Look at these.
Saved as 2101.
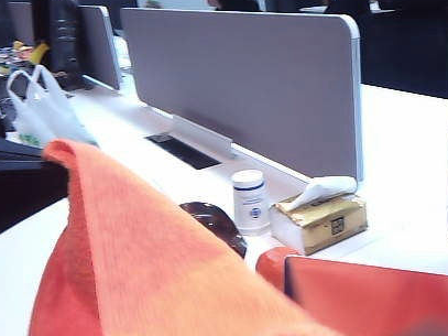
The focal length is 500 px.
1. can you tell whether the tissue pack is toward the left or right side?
right
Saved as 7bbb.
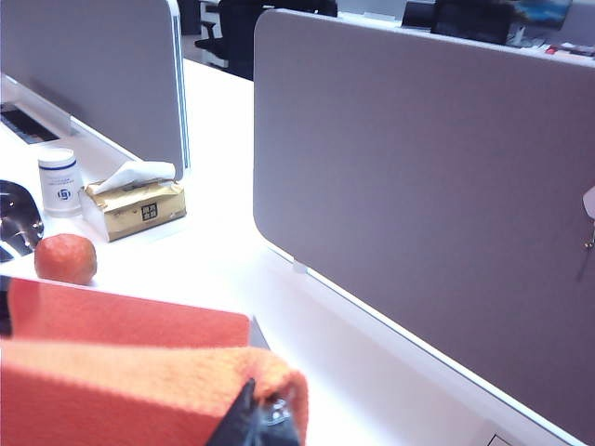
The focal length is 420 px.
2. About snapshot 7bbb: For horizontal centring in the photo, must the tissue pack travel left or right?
right
